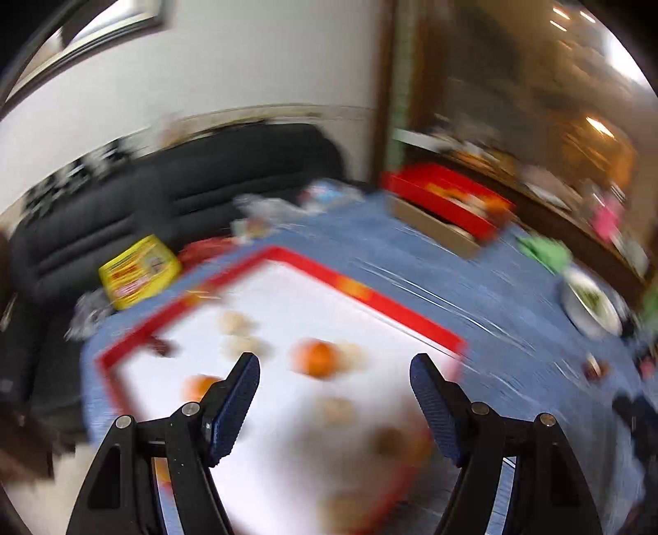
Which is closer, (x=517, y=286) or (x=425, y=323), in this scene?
(x=425, y=323)

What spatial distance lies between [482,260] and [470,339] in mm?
205

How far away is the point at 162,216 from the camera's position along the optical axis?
829 millimetres

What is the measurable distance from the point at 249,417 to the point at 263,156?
43.98 inches

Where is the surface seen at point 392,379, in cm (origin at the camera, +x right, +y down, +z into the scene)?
(5.6, 8.0, 21.5)

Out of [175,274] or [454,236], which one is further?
[175,274]

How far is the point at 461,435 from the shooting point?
0.198 ft

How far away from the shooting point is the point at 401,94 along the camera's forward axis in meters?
1.052

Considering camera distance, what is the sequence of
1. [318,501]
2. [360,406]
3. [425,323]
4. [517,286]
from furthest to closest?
[517,286] > [425,323] > [360,406] > [318,501]

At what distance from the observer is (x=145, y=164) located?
74.7cm

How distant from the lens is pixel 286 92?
40.34 inches

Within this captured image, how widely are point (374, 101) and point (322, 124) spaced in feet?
1.104

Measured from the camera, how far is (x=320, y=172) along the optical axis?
1.171 meters

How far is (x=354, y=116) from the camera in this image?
4.266 feet

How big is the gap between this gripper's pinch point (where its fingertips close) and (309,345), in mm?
74

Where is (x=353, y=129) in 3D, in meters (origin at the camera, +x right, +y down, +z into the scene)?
(0.145, -1.017, 1.353)

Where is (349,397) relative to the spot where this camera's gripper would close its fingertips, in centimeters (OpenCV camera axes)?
(1.6, 5.4, 6.9)

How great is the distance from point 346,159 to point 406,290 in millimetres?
1180

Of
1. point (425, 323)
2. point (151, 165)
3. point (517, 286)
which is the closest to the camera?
point (425, 323)

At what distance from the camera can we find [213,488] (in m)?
0.044

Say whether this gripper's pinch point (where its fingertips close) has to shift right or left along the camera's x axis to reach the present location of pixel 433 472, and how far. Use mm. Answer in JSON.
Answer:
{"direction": "right", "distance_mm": 82}

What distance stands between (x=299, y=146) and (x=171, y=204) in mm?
644

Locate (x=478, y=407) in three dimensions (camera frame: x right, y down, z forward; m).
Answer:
(0.049, 0.039, 0.068)

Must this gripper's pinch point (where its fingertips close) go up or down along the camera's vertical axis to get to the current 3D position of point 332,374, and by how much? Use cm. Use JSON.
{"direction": "down", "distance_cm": 3.4}

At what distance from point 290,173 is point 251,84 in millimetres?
554

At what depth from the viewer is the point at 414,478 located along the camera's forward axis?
0.486ft
